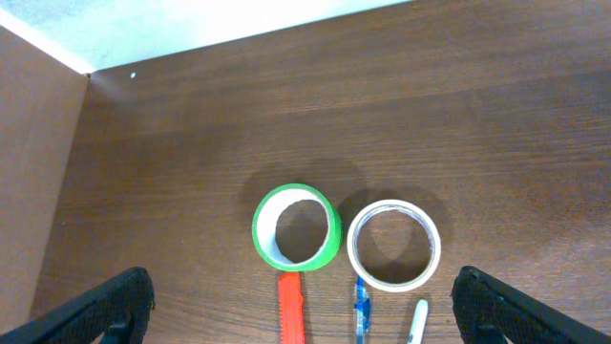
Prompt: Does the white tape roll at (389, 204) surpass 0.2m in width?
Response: No

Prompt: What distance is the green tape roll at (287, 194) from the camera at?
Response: 0.350m

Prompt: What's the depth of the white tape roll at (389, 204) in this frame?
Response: 0.328m

